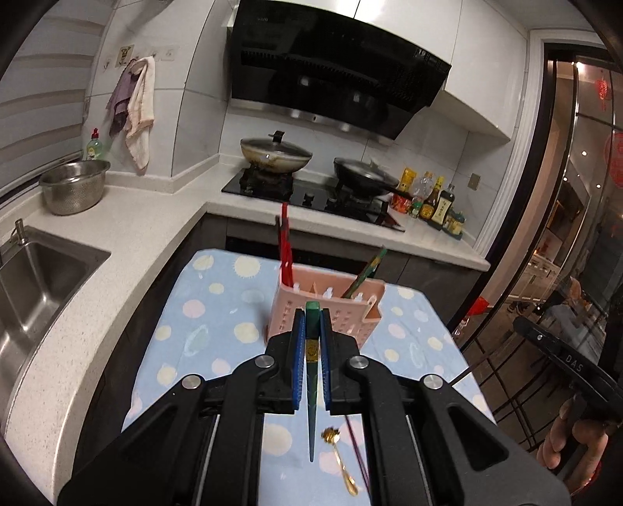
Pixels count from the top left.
Input: For this image, determine the depth of the purple chopstick @ [358, 452].
Output: Estimated at 257 millimetres.
Input: Measure how far the purple chopstick @ [358, 452] and point [424, 220] are from each other.
Output: The distance is about 1271 millimetres.
Input: camera to point [424, 220] distance pls
Output: I'd say 1278 millimetres.
Input: For point [140, 92] and point [205, 335], which is farther from the camera?
Output: Point [140, 92] is further away.
